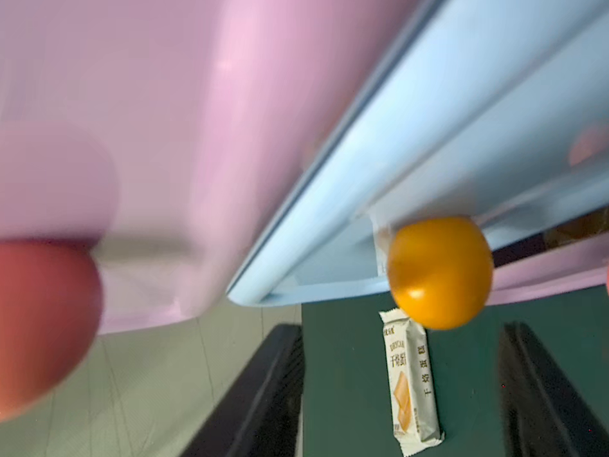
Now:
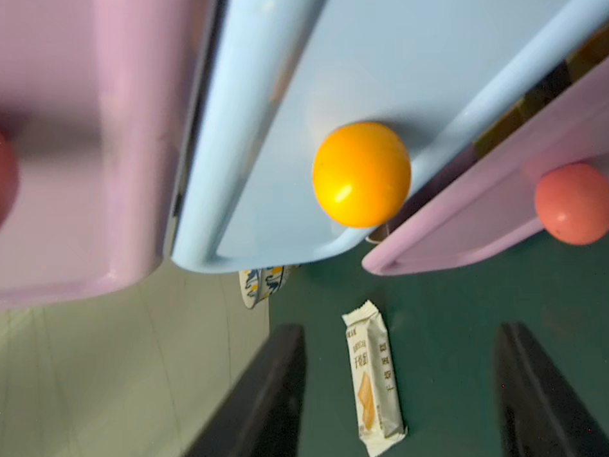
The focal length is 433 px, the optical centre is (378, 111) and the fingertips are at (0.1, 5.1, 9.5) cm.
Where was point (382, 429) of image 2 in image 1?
[419, 432]
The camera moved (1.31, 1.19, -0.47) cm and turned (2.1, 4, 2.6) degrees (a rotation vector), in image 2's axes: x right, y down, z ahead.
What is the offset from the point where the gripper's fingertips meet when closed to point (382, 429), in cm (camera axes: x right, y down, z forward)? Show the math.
Match in image 1: (419, 432)
Lens distortion: small
With the camera's turn undone = (419, 432) rotated by (-2.1, -4, -2.6) degrees = (405, 454)
Shift in y = 454 - 429 = 25 px
Pixels from centre = 454 - 111 = 343 px
Depth = (focal length * move down - pixels from centre * move ahead) / shift = (433 * 1.19 - 343 * (-0.47)) / 25 = (515.27 - (-161.21)) / 25 = 676.48 / 25 = 27.1 cm
Right of the camera: about 0.3 cm
Down from the camera: about 18.6 cm
Offset = (right, down, depth) - fingertips = (0.3, 18.6, 27.1) - (0.1, 5.1, 9.5) = (0.2, 13.5, 17.6) cm
Would the fingertips close on that exact spot? no
